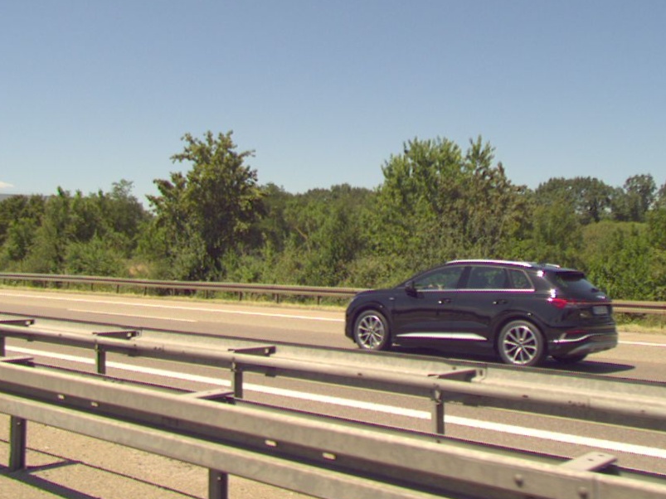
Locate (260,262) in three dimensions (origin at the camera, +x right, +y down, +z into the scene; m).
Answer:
(-3.29, 0.56, 37.31)

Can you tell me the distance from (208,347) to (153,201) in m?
24.3

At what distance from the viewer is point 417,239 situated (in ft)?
100

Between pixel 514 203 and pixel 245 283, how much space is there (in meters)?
11.3

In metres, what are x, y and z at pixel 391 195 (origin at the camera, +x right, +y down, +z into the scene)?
(2.38, -2.19, 34.01)

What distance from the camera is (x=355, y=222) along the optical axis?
33.3 meters

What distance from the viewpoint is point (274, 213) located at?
121 feet

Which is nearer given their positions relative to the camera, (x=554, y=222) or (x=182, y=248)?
(x=554, y=222)

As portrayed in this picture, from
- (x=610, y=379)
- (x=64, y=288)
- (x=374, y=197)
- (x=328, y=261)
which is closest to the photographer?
(x=610, y=379)

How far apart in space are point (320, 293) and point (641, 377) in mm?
17451

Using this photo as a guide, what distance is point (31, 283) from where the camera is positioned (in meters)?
40.7

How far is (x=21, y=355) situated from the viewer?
1242cm

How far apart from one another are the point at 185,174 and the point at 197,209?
1.79 m

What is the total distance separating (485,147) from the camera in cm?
3095

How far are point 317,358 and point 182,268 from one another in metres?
23.9

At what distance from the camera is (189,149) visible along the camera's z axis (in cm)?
3822

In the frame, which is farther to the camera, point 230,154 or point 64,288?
point 64,288

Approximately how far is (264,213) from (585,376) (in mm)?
25981

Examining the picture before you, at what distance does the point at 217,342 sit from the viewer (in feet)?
51.9

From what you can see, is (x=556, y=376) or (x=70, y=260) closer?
(x=556, y=376)

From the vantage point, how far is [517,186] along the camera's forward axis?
28907 mm

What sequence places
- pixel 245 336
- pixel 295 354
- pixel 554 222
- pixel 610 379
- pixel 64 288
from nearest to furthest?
pixel 610 379, pixel 295 354, pixel 245 336, pixel 554 222, pixel 64 288

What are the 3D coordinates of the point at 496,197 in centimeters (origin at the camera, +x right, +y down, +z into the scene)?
(572, -177, 2911)
